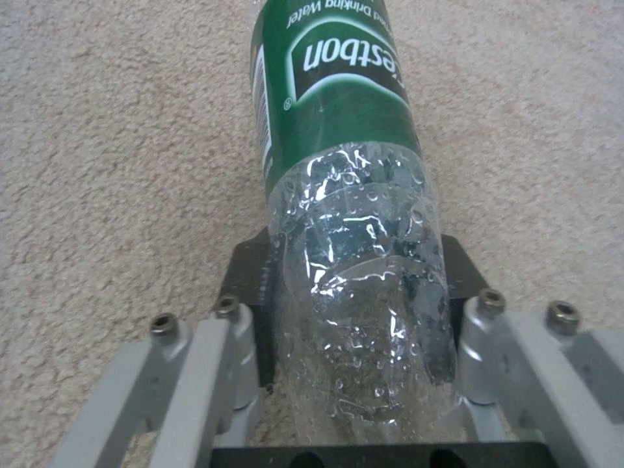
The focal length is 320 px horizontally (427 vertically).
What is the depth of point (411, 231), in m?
0.09
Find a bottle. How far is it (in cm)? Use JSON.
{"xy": [355, 214], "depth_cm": 9.2}
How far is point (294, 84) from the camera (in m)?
0.11
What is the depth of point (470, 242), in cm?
14.9
